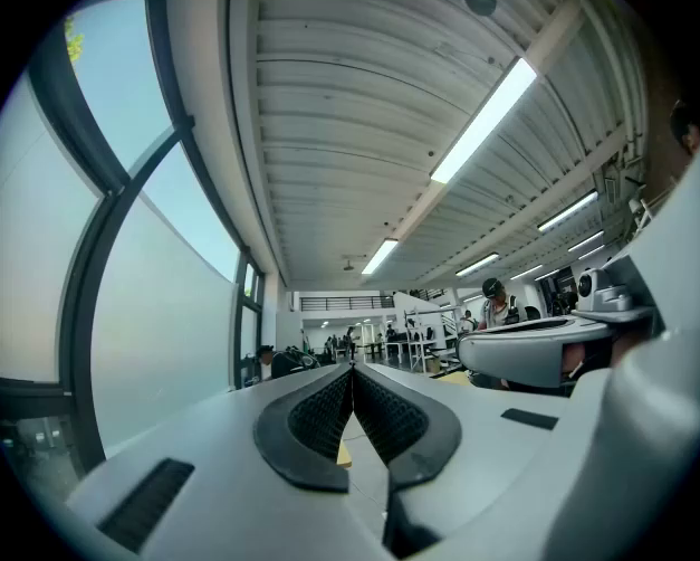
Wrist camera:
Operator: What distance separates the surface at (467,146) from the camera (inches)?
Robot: 37.3 in.
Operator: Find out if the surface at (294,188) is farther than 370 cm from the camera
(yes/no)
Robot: No.
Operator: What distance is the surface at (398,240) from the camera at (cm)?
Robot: 219.1 cm.
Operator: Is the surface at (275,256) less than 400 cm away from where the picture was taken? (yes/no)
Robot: Yes.
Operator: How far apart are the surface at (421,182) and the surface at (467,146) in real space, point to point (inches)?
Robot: 29.4 in.
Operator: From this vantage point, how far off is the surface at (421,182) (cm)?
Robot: 168.7 cm.
